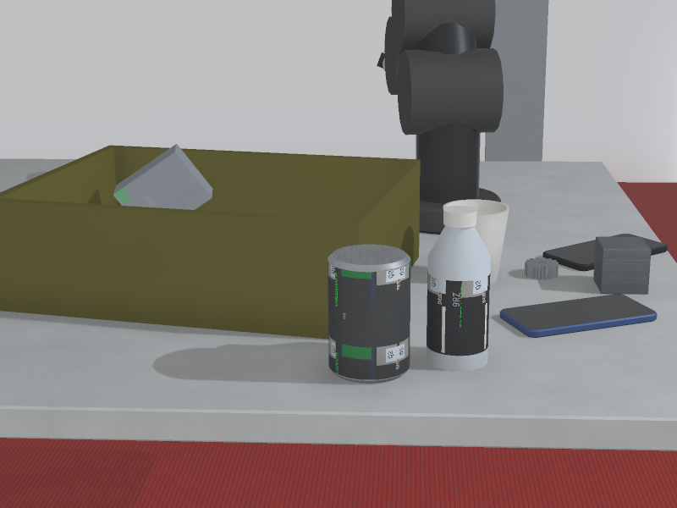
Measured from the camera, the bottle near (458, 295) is 105.9 centimeters away.
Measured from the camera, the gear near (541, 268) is 133.8 centimeters away.
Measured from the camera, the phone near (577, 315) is 119.9 centimeters away.
